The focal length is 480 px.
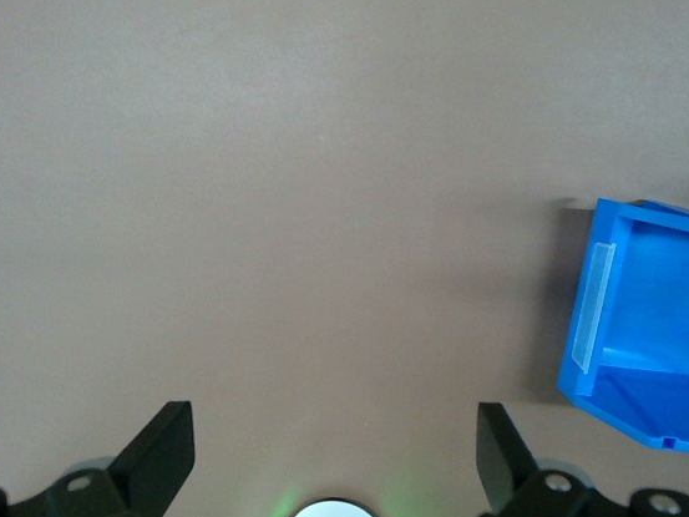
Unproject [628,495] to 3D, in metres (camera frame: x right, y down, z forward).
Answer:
(0.383, 0.319, 0.632)

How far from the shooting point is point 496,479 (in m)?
0.128

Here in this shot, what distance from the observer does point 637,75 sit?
50.9cm

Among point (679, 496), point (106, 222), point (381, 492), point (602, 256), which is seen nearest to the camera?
point (679, 496)

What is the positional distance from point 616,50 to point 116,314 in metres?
0.684

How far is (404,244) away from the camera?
0.586m

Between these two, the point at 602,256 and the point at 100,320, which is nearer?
the point at 602,256

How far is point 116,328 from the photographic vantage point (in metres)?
0.657

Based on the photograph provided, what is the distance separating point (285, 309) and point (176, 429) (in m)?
0.483

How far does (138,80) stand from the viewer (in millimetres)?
572

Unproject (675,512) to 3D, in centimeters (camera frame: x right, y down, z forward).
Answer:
(6.4, 4.9, 9.1)

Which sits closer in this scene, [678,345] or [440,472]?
[678,345]

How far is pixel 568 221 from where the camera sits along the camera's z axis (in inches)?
21.91

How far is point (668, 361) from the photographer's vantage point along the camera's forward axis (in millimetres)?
570

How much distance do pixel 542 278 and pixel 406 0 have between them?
0.356 meters

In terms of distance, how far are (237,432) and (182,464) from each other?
1.869 feet

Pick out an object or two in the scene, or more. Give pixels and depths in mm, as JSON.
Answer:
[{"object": "bin", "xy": [662, 334], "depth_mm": 565}]

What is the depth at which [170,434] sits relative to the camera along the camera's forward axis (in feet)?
0.446
